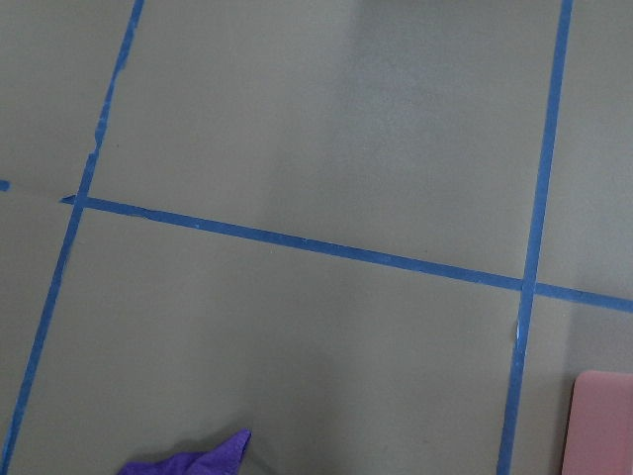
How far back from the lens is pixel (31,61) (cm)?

44.0 centimetres.

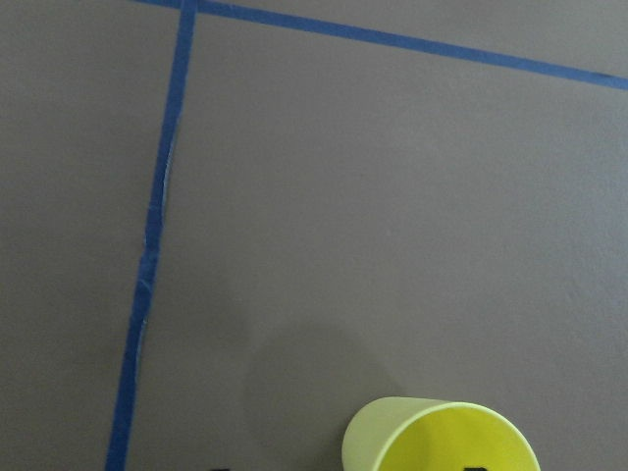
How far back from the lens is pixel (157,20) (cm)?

28.3 centimetres.

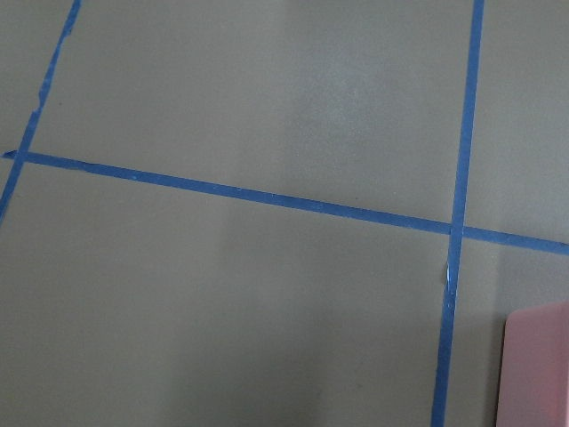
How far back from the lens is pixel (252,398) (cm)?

32.4 centimetres.

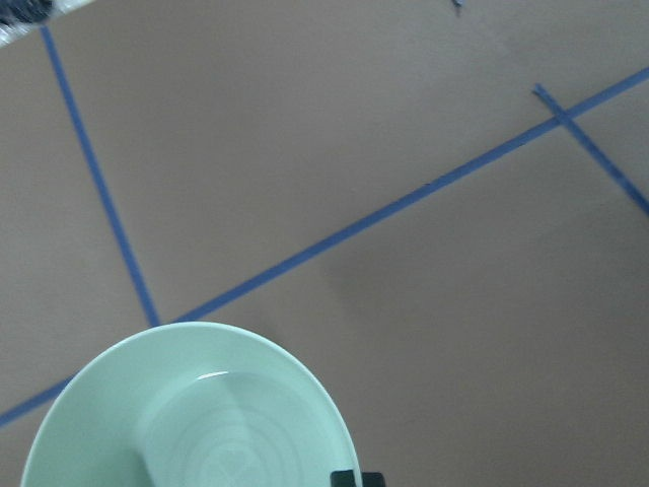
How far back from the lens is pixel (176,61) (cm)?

52.2 centimetres.

